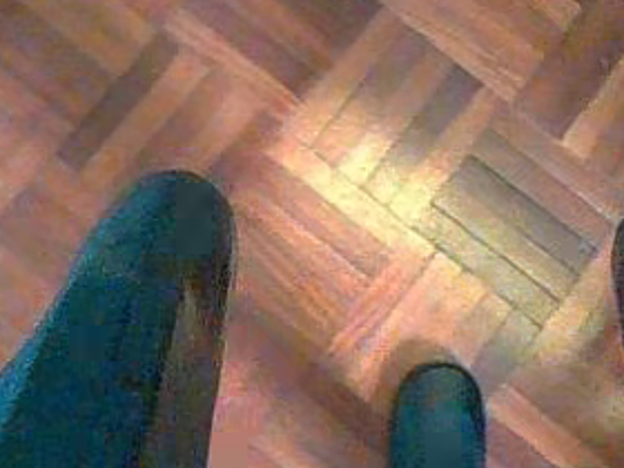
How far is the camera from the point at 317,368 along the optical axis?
2.146 ft

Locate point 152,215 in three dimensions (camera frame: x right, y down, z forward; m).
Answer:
(-0.015, -0.002, 0.085)

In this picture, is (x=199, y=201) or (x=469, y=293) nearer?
(x=199, y=201)

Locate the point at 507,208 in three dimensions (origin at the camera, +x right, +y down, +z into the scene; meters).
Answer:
(0.144, -0.019, 0.663)

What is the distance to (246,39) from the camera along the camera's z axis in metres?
0.670

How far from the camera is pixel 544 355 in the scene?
2.151 ft

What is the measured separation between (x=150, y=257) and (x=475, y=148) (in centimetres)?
60.9

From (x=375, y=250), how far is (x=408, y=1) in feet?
0.623

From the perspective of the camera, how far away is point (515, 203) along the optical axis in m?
0.663

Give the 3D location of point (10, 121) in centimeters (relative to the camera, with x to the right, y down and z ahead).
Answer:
(-21.8, -8.2, 66.5)

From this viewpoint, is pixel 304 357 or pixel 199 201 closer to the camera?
pixel 199 201

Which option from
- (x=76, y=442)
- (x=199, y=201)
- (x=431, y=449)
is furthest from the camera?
(x=431, y=449)

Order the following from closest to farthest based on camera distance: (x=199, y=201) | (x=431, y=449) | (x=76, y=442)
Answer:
(x=76, y=442) < (x=199, y=201) < (x=431, y=449)

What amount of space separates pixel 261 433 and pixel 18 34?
33.9 cm

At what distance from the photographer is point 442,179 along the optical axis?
0.665 meters

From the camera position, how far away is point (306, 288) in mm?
658

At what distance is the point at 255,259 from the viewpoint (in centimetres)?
66.0

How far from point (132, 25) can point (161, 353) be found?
2.081 feet

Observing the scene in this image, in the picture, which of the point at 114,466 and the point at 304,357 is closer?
the point at 114,466

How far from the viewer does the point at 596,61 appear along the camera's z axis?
669mm

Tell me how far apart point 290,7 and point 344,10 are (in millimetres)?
40

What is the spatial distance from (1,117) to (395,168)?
28.9cm

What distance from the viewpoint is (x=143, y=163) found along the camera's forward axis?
66.4 centimetres
